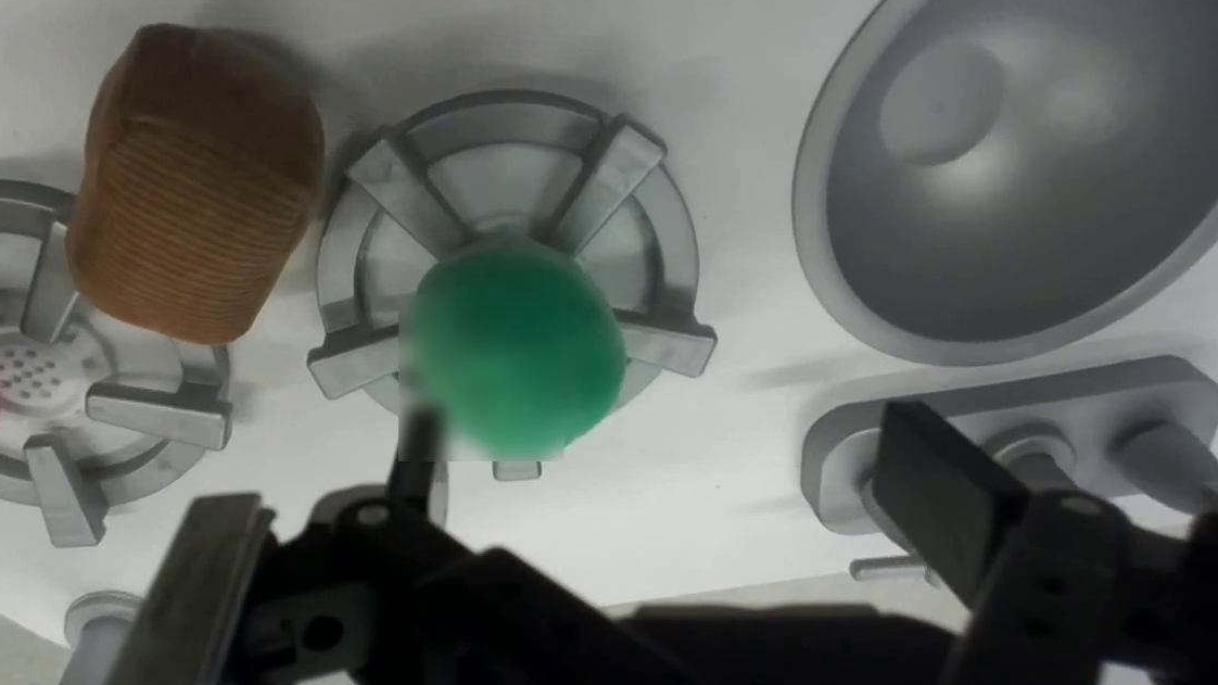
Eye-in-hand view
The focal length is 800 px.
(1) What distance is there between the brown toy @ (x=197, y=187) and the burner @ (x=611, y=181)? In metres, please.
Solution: The distance is about 0.117 m.
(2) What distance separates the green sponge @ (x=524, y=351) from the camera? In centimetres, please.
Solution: The green sponge @ (x=524, y=351) sits about 19.7 cm away.
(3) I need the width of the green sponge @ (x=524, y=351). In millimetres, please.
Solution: About 62 mm across.
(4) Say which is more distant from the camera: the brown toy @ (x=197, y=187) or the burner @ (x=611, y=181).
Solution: Looks like the burner.
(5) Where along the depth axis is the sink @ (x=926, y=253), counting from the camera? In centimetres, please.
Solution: 28.1 cm.
